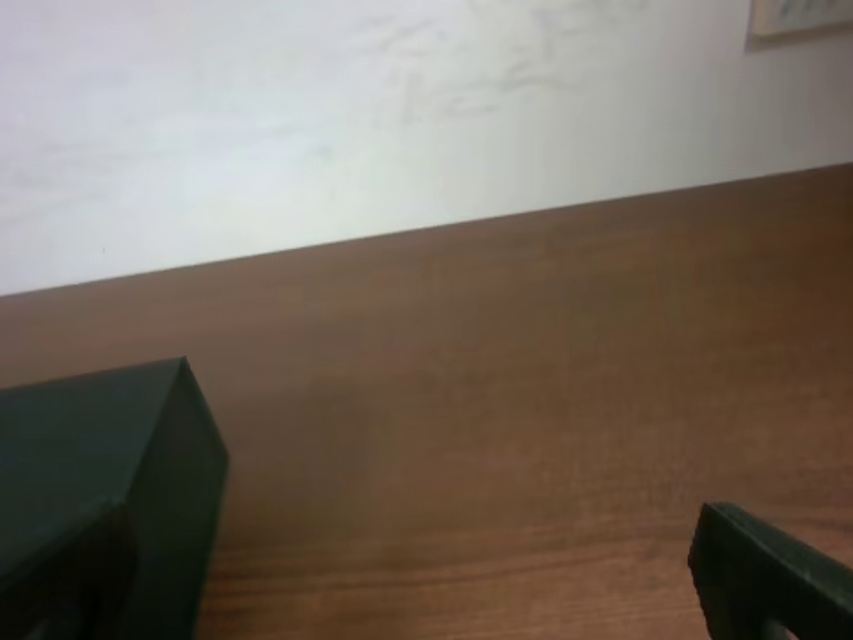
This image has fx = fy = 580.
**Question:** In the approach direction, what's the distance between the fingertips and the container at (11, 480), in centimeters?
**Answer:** 12.7 cm.

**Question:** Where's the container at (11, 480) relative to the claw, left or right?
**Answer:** Left.

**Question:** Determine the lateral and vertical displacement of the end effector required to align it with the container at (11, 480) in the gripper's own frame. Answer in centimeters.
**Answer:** Left: 17.9 cm / down: 10.0 cm.

